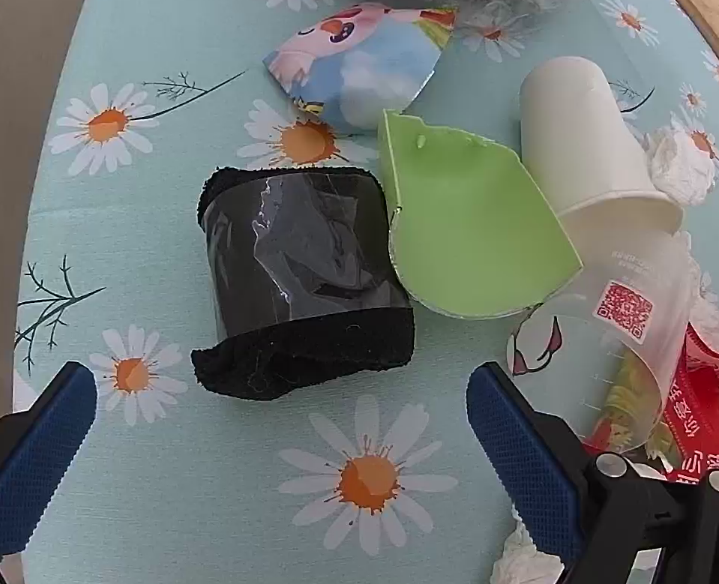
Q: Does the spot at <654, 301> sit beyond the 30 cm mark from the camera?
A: nope
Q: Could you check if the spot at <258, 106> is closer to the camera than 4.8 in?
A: nope
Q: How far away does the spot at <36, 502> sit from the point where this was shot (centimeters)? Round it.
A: roughly 7 cm
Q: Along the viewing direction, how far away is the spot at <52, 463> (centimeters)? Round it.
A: roughly 8 cm
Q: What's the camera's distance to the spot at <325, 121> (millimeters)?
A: roughly 203 mm
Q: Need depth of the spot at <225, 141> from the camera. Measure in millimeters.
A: roughly 208 mm
